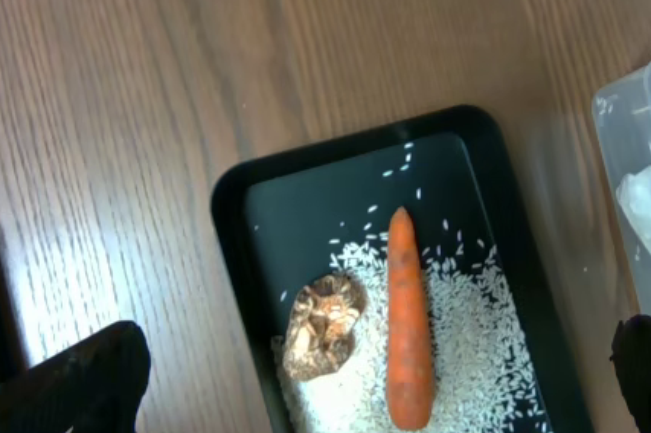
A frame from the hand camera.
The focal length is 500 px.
the white rice at pixel (337,404) L/R of the fingertips:
left
Wrist image vertical direction from the gripper's centerline for the white rice at pixel (337,404):
down
distance from fingertips to the carrot at pixel (407,346):
22.6 cm
the shallow black tray at pixel (296,192) forward distance from tips along the tool axis:
21.4 cm
estimated depth of the white rice at pixel (337,404):
31.3 cm
sideways move to the shallow black tray at pixel (296,192):
left 5.6 cm
